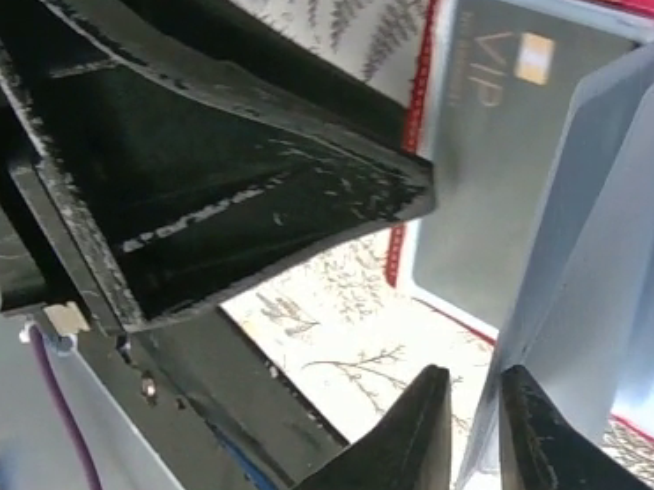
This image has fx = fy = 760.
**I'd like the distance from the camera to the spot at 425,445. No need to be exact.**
About 10 centimetres.

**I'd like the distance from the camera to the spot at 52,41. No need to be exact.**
About 16 centimetres.

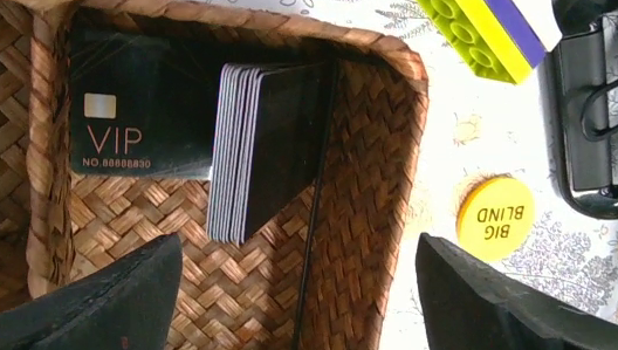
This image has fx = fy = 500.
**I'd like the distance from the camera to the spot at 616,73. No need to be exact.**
About 27 centimetres.

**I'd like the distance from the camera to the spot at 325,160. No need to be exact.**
About 23 centimetres.

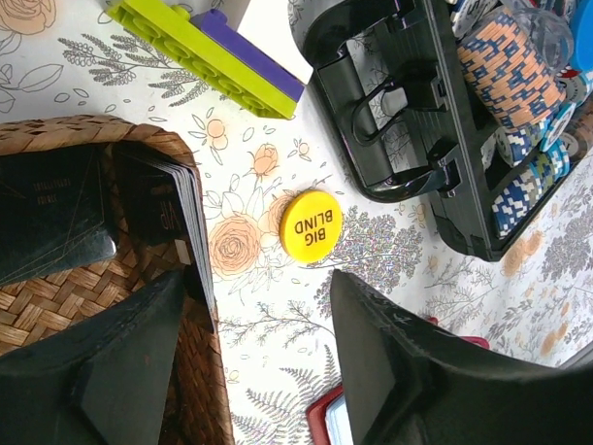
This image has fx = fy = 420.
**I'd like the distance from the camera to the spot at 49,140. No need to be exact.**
About 12 centimetres.

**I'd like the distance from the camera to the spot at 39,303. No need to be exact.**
About 19 centimetres.

